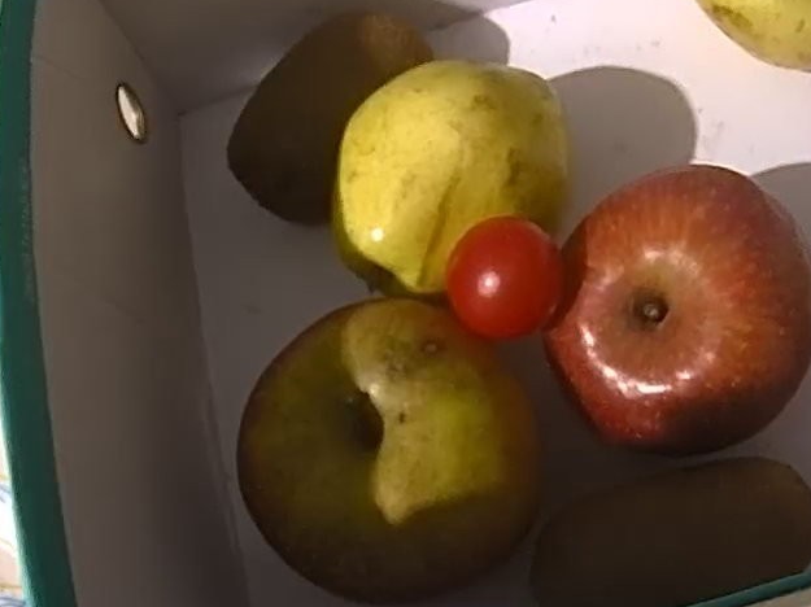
### After rotating the image 360 degrees, does the cherry tomato near (502, 276) appear to the left of the red apple?
Yes

### Suppose a robot labels objects in order along a horizontal pass, and the cherry tomato near (502, 276) gets an earlier label than the red apple. Did it start at the left or right?
Left

### Which of the red apple or the cherry tomato near (502, 276) would throw a shadow covering more area if both stood equally far from a single light?
The red apple

### Placing ten identical items end to end, which would make the longer row: ten of the cherry tomato near (502, 276) or the red apple?
The red apple

